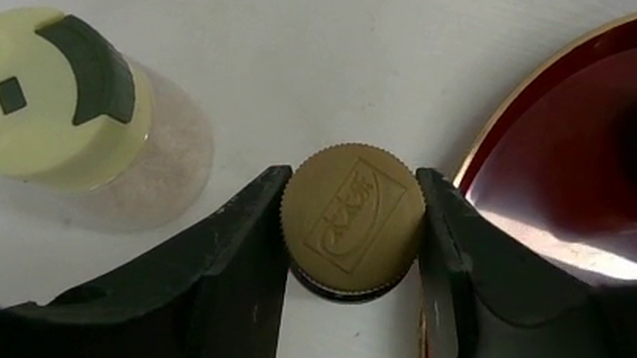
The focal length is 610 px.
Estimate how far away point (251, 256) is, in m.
0.103
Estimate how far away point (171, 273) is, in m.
0.083
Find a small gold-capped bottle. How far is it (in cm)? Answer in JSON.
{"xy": [350, 234], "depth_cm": 11.9}
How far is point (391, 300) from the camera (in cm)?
25.8
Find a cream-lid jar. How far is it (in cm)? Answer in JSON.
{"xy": [41, 107], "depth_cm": 15.9}
